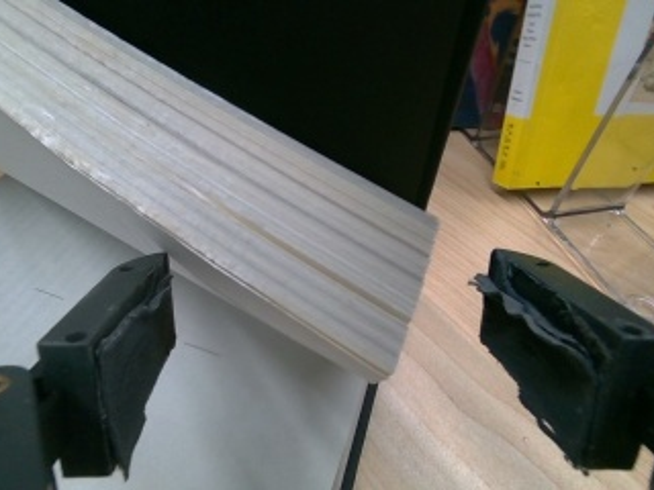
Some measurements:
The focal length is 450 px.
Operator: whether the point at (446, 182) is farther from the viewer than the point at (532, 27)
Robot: Yes.
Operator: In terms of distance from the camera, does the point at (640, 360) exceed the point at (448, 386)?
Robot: No.
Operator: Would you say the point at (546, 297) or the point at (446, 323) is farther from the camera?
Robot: The point at (446, 323).
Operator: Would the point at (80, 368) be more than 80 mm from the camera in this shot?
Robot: No.
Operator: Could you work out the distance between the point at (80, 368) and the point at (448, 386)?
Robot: 148 mm.
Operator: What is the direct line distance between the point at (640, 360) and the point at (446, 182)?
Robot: 210 mm.
